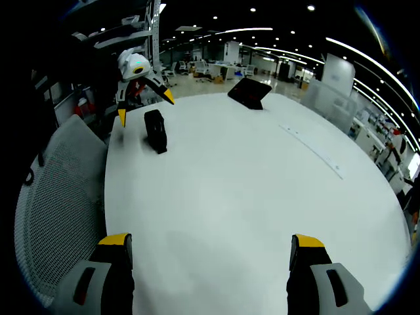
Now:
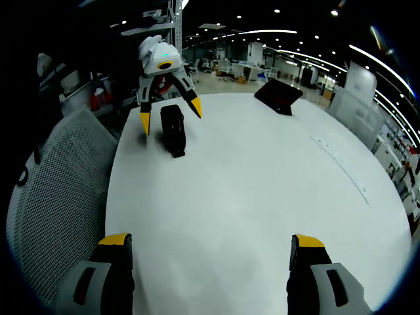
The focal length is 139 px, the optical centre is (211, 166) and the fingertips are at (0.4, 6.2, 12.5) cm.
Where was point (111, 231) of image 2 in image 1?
[111, 232]
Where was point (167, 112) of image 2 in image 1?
[149, 117]
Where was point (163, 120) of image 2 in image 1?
[146, 124]
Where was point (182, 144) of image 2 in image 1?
[163, 141]
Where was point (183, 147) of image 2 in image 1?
[165, 144]
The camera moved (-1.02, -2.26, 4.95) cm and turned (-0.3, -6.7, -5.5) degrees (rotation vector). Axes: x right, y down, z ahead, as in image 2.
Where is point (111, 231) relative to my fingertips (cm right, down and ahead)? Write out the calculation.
Same point in image 1: (111, 232)
Lens distortion: too large to triangulate
Depth ~ 15.6 cm
Right of the camera ~ -15.3 cm
Down from the camera ~ 10.0 cm
Offset = (right, down, depth) - fingertips = (-15.3, 10.0, 15.6) - (0.4, 6.2, 12.5) = (-15.7, 3.8, 3.1) cm
Would the fingertips close on that exact spot? no
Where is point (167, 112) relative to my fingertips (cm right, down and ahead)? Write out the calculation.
Same point in image 1: (149, 117)
Lens distortion: too large to triangulate
Depth ~ 25.6 cm
Right of the camera ~ -9.0 cm
Down from the camera ~ -11.0 cm
Offset = (right, down, depth) - fingertips = (-9.0, -11.0, 25.6) - (0.4, 6.2, 12.5) = (-9.4, -17.2, 13.1) cm
Would the fingertips close on that exact spot? no
